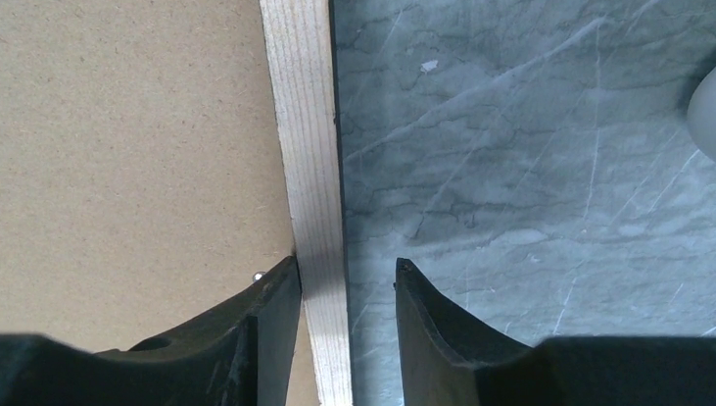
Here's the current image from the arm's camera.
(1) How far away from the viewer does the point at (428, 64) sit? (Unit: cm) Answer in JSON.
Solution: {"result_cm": 12.0}
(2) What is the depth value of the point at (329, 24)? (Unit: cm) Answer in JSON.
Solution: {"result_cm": 10.6}
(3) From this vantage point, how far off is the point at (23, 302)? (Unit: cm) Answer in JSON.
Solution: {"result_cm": 17.8}
